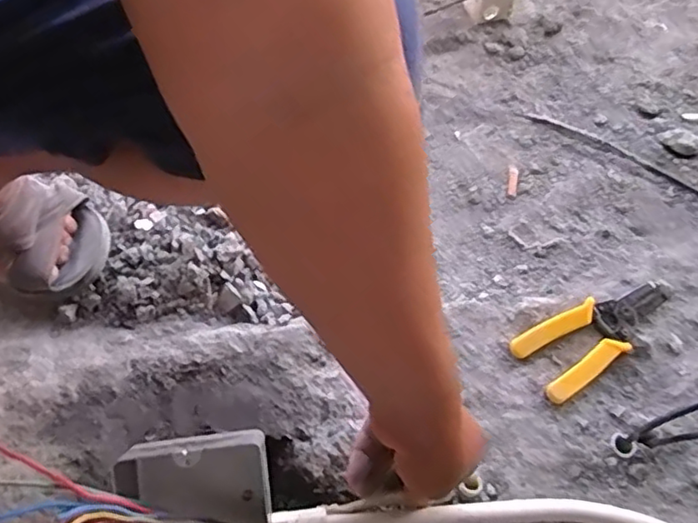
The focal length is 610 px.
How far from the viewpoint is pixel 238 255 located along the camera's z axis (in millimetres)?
584

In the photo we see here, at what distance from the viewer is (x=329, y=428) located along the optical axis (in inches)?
19.96

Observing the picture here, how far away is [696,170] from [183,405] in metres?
0.567

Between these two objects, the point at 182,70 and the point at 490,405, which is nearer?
the point at 182,70

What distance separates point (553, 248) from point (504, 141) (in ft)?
0.501

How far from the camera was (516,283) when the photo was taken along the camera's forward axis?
0.582 metres

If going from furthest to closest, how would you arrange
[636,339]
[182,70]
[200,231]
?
[200,231], [636,339], [182,70]

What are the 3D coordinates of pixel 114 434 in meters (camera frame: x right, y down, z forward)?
(-0.191, 0.141, 0.499)

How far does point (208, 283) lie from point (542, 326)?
307 millimetres

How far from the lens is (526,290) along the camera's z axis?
575 mm

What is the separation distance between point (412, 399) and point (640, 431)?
0.887ft

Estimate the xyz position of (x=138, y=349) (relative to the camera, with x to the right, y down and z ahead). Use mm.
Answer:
(-189, 79, 546)

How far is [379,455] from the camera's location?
1.437ft

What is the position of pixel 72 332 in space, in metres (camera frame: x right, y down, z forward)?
(-0.255, 0.066, 0.563)

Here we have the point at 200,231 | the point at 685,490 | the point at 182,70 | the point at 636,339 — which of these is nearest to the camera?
the point at 182,70

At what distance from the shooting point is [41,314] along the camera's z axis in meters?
0.573

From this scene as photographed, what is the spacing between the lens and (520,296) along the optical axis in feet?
1.867

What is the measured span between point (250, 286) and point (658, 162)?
45.2 centimetres

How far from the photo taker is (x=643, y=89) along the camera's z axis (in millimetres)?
721

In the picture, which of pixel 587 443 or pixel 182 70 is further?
pixel 587 443

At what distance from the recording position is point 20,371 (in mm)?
530

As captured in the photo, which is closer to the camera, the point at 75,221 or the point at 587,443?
the point at 587,443

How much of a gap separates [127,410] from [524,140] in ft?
1.638
